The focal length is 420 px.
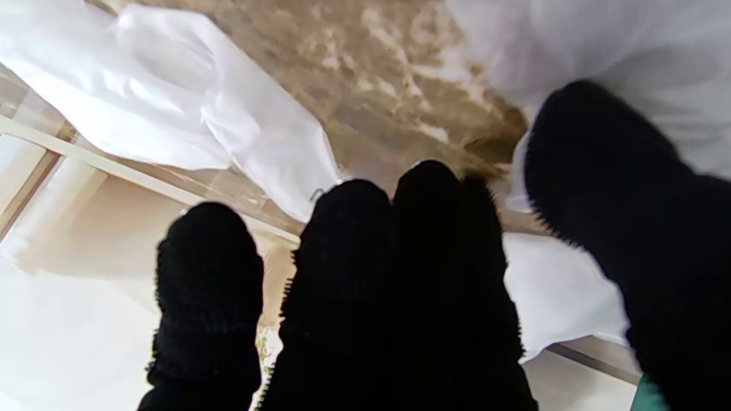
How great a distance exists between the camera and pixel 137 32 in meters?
0.129

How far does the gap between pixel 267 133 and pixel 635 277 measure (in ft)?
0.344

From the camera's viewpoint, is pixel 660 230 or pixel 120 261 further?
pixel 120 261

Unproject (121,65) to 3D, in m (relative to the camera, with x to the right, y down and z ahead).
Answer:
(-0.076, -0.043, 0.139)

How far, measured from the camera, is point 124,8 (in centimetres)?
12.8

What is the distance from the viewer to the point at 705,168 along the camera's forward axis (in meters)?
0.090

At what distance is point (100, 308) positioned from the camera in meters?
0.512

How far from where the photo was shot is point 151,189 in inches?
21.90

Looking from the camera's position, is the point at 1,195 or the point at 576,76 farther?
the point at 1,195

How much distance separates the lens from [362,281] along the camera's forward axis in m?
0.083

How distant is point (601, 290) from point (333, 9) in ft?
0.446

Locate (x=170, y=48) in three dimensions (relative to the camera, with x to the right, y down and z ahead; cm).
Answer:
(-5.7, -4.5, 12.9)

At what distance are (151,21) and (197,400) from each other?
10.2cm

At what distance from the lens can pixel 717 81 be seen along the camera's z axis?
2.85 inches

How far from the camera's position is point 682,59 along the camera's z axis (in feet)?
0.236

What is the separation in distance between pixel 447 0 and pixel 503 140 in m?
0.044

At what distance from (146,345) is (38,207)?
0.819 feet

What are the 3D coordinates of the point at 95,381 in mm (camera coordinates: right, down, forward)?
(-305, 200, 482)

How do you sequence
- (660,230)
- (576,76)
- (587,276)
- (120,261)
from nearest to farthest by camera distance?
(660,230) < (576,76) < (587,276) < (120,261)

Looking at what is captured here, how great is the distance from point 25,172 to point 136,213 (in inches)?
7.16

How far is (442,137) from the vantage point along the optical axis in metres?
0.124

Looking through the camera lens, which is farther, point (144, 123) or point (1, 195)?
point (1, 195)

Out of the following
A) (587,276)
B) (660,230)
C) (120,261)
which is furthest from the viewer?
(120,261)
